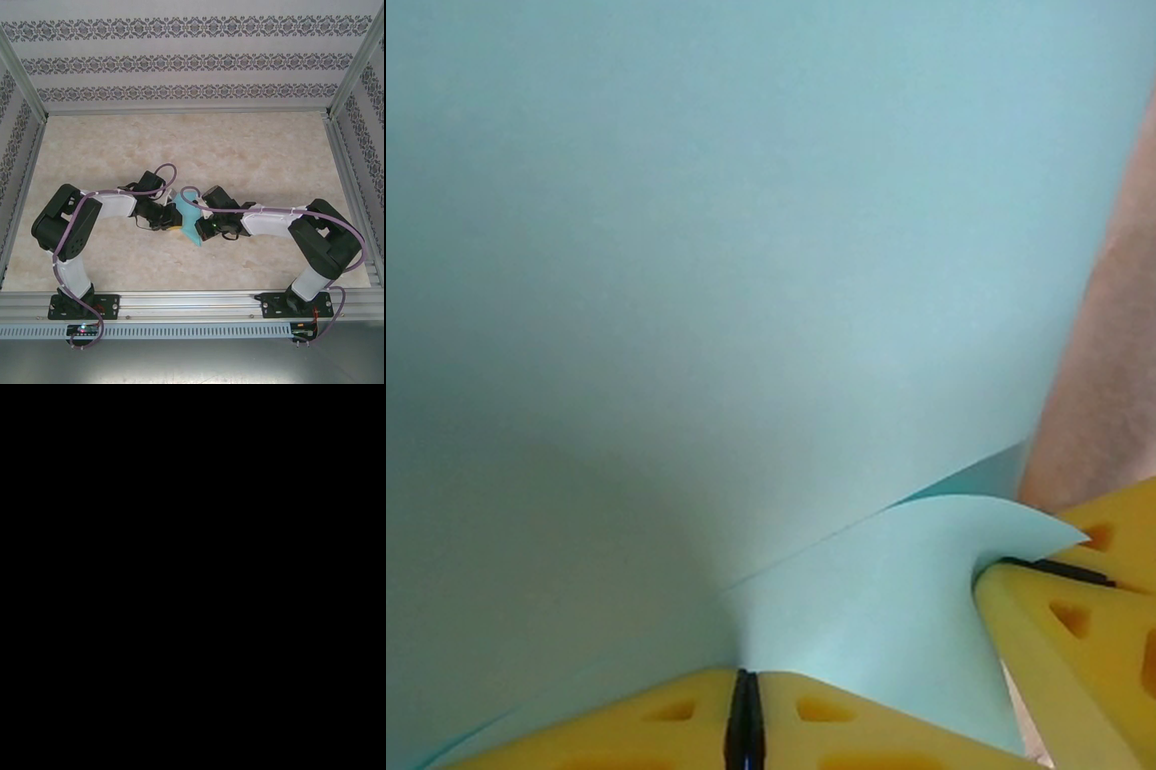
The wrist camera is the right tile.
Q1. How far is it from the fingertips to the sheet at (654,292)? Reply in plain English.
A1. The Euclidean distance from the gripper fingertips to the sheet at (654,292) is 5.4 centimeters.

